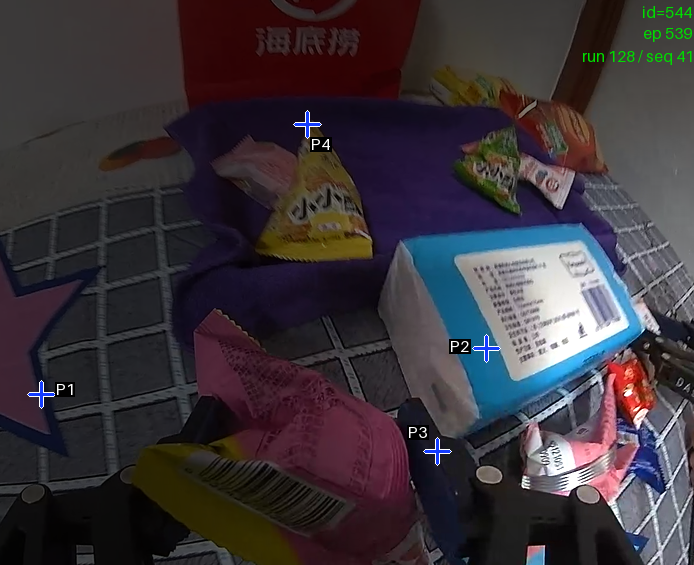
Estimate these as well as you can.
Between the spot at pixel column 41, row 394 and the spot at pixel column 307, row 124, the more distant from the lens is the spot at pixel column 307, row 124.
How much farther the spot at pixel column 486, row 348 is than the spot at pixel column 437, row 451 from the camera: 2.2 inches.
